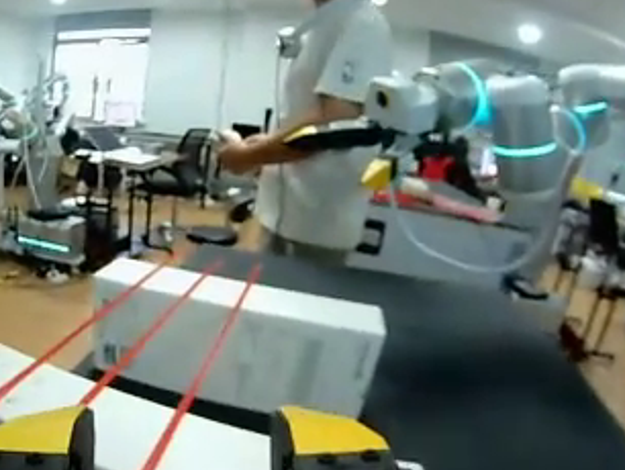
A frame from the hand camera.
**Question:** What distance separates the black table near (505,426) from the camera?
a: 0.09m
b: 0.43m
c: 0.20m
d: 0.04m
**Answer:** b

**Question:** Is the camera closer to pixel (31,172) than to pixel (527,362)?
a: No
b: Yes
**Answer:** a

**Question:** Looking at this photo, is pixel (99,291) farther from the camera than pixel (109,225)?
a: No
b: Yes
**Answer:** a

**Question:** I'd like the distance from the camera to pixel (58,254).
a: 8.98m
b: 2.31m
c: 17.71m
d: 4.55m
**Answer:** b

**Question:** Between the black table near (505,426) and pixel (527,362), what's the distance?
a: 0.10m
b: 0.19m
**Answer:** b

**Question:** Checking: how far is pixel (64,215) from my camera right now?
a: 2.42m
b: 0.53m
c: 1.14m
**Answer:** a

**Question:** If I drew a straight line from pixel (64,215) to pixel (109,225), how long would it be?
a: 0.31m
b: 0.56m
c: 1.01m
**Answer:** a

